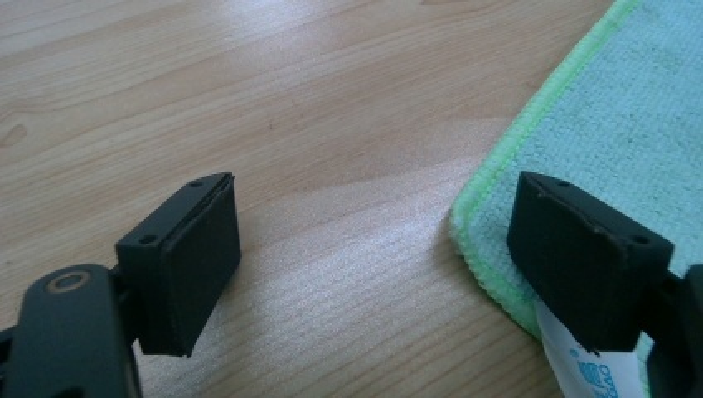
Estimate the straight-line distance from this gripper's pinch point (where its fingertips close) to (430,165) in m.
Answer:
0.02

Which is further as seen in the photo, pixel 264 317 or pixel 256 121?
pixel 256 121

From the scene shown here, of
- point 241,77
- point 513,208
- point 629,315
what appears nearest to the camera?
point 629,315

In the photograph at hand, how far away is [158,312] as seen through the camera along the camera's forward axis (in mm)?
62

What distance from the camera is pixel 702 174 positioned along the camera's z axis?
0.11 meters

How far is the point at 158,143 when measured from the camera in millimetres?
118

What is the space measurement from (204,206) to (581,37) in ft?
0.51

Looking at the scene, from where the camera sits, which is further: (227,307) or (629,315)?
(227,307)

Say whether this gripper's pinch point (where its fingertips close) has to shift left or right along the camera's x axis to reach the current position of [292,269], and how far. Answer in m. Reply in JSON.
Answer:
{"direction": "left", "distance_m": 0.026}

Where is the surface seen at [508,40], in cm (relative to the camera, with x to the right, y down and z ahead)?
(6.2, -6.3, 14.1)

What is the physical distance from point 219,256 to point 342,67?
86 millimetres

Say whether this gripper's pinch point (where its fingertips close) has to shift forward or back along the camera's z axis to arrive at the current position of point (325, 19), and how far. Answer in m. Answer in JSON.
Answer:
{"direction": "forward", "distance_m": 0.031}

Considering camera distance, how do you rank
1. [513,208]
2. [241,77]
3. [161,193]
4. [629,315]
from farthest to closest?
[241,77] > [161,193] > [513,208] > [629,315]

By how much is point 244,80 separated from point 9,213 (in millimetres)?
82

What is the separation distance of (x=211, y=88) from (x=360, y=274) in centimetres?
8.5

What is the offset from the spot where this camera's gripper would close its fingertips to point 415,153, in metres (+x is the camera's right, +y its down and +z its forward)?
(0.011, -0.022, 0.004)

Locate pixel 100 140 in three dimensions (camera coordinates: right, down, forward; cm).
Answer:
(-8.3, -2.0, 11.8)

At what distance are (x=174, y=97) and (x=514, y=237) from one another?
0.388ft

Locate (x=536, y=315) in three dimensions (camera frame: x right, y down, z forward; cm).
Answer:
(4.8, 3.0, 9.2)

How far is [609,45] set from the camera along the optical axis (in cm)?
13.8

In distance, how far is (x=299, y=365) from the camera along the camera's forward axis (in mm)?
90

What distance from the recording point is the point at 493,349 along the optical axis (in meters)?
0.09

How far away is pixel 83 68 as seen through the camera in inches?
5.17

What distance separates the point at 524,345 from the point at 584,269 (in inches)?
1.41

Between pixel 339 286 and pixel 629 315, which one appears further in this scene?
pixel 339 286

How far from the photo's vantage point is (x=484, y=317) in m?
0.10

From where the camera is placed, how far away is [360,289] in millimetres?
99
